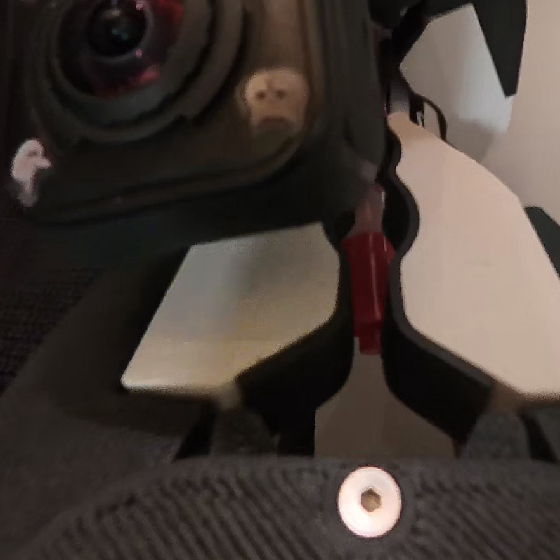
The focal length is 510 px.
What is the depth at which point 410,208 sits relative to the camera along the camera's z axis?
0.09 metres

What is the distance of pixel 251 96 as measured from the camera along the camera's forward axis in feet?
0.19

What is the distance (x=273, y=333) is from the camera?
77 millimetres

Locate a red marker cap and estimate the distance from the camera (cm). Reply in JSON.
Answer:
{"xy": [367, 285], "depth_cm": 13.1}

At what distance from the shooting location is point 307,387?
3.06 inches

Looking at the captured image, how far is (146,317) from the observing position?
0.268 feet

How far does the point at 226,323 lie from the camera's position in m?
0.08

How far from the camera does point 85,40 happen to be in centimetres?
6.3
